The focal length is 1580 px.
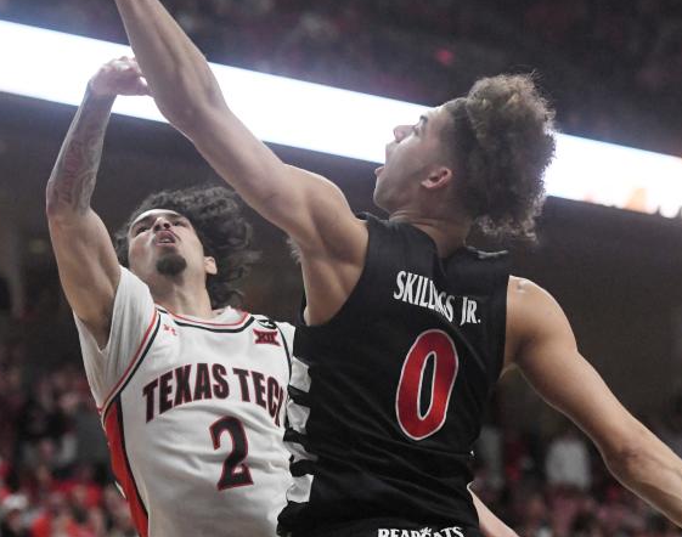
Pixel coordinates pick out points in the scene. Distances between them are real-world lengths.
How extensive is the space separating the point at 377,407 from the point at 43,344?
16.9 meters

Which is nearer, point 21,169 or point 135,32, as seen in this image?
point 135,32

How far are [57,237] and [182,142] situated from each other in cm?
1358

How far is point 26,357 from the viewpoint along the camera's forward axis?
19481 millimetres

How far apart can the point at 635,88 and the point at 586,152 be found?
338 cm

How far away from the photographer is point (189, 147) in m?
18.3

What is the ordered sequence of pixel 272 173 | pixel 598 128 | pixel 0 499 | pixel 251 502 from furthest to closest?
pixel 598 128 → pixel 0 499 → pixel 251 502 → pixel 272 173

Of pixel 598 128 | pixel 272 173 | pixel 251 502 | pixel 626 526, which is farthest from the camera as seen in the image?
pixel 598 128

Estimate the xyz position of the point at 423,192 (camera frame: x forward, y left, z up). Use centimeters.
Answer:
(360, -19, 17)

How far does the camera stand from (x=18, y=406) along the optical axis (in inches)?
647

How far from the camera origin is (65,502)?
13.2 m

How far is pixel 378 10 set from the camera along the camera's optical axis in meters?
23.2

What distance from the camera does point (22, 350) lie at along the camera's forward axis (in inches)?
763

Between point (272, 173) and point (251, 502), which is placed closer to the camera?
point (272, 173)

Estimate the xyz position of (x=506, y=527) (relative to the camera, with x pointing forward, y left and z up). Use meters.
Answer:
(3.94, -0.41, -0.64)

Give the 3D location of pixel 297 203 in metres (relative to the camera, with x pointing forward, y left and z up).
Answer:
(3.27, 0.09, 0.13)

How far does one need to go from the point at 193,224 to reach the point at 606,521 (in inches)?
515

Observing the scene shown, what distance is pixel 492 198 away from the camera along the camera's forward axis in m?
3.59

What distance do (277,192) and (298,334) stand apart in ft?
1.19

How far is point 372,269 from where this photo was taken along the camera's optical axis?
3.35m

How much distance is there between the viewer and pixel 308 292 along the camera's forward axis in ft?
11.1

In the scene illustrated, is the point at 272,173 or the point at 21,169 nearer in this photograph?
the point at 272,173

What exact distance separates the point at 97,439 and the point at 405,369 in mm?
13063
